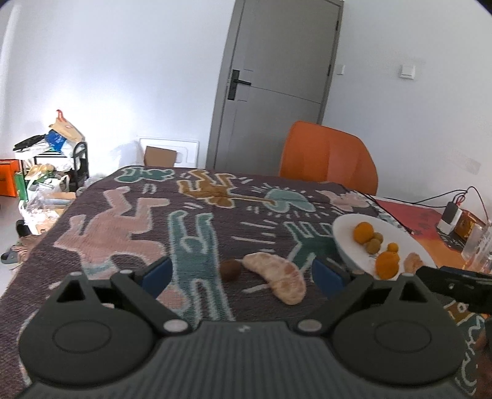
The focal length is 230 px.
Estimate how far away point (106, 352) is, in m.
0.042
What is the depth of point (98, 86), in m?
1.308
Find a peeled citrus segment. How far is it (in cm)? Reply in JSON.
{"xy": [278, 278], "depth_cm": 25.4}
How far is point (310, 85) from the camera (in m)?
1.609
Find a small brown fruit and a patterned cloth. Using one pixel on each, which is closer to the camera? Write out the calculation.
Small brown fruit: at (230, 270), depth ≈ 25.3 cm
Patterned cloth: at (123, 233), depth ≈ 28.3 cm
Compare the depths: 25.3 < 28.3
Closer: small brown fruit
